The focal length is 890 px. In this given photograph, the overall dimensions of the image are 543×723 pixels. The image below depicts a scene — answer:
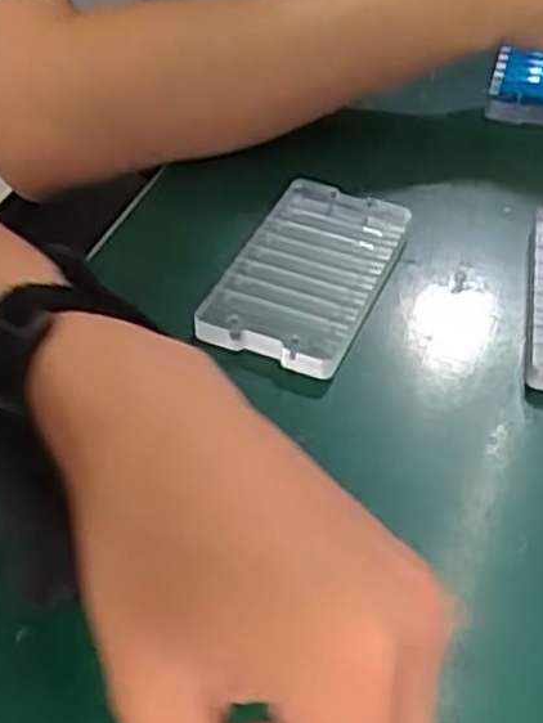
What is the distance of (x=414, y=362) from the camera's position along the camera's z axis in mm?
399

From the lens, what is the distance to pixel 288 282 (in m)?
0.42

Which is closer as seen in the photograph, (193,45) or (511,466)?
(511,466)

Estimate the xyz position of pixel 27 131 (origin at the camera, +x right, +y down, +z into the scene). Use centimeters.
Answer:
(-12.9, -12.1, 48.2)

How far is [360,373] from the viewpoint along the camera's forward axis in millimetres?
397

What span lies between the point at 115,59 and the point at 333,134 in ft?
0.43

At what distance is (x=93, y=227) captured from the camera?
50.1 cm

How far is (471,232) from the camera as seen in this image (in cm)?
46.4

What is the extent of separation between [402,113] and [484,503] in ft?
0.91

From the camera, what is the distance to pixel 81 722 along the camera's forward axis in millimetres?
288

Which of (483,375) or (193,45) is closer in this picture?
(483,375)

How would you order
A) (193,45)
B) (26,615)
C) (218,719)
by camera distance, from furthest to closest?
1. (193,45)
2. (26,615)
3. (218,719)

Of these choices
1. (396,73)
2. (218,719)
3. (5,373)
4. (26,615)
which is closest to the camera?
(218,719)

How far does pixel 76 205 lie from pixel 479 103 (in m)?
0.25

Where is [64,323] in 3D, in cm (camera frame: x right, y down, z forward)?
(-5.8, -1.0, 25.2)

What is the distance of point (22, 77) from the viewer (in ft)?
1.55

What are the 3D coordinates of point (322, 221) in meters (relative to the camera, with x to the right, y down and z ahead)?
(0.026, -0.070, 0.450)

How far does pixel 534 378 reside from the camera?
1.284 ft

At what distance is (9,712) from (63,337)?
13.4cm

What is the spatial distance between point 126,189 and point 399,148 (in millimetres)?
156

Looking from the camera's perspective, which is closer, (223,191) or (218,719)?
(218,719)

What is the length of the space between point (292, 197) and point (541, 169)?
0.515ft

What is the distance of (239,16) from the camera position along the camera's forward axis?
0.47m
